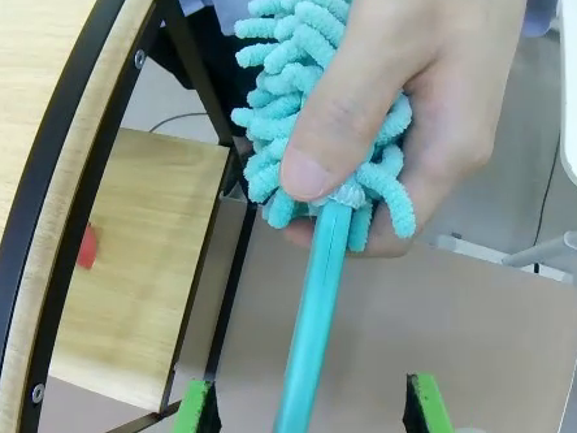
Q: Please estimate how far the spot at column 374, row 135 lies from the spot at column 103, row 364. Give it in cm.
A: 26.7 cm
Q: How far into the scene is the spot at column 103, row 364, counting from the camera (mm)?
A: 305 mm
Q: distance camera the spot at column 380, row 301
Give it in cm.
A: 46.8 cm
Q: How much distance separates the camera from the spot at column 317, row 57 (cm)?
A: 14.0 cm
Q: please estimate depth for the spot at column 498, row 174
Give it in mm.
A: 1389 mm
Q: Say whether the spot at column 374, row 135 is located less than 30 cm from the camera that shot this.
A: Yep
